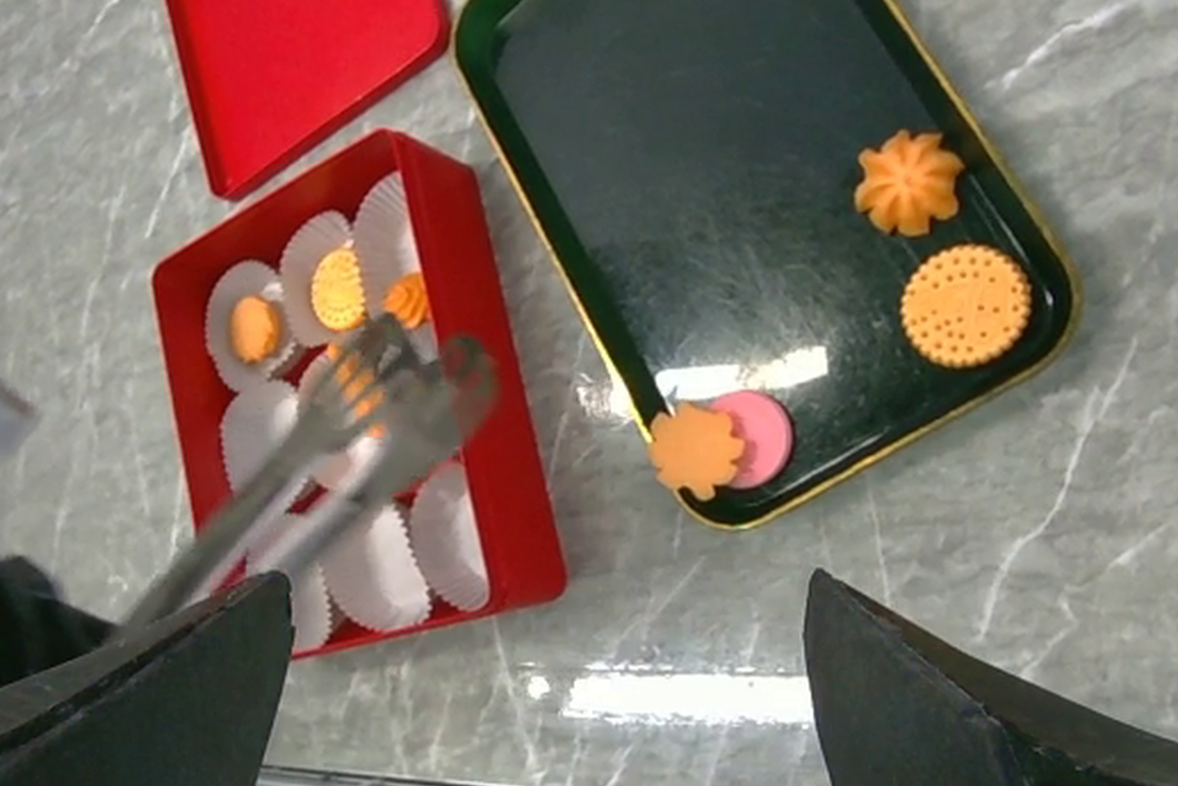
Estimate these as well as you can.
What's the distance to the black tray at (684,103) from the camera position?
~42.7 centimeters.
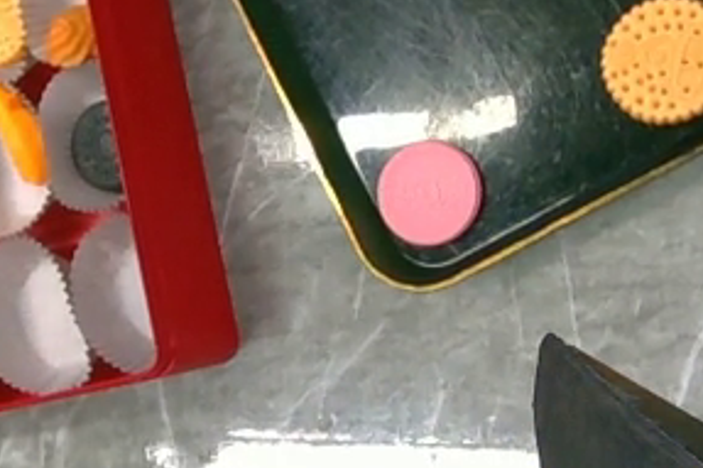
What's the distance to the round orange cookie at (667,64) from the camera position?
~36.2 centimeters.
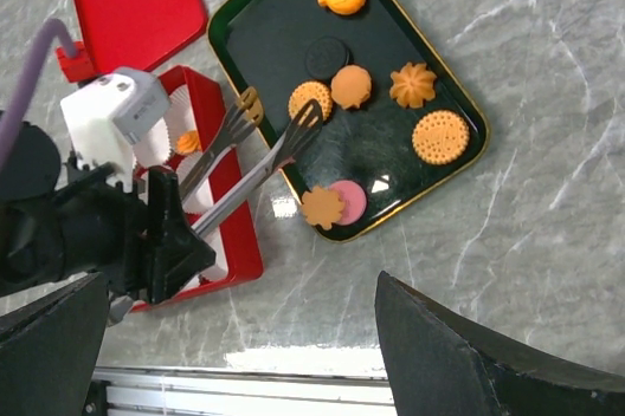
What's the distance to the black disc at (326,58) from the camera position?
~48.0 centimeters.
